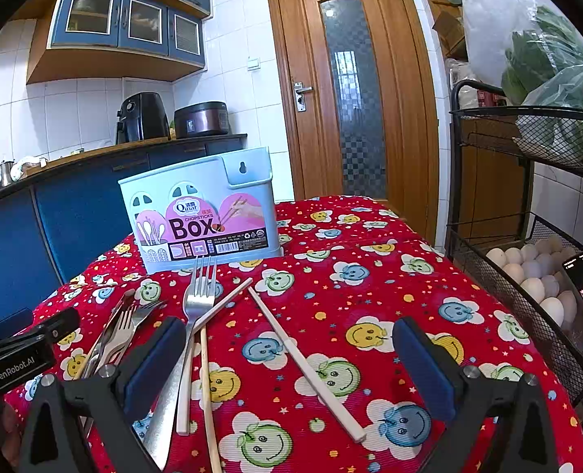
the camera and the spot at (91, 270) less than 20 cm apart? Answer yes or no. No.
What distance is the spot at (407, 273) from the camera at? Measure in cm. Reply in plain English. The distance between the lens and the spot at (407, 273) is 22.5 cm.
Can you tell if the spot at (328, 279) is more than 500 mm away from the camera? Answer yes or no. No.
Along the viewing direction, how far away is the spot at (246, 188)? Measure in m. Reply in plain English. The camera is separated from the spot at (246, 188) by 0.266 m.
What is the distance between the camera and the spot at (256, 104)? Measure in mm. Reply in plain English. Looking through the camera, the spot at (256, 104) is about 1367 mm away.
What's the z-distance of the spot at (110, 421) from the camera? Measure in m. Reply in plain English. The spot at (110, 421) lies at roughly 0.039 m from the camera.
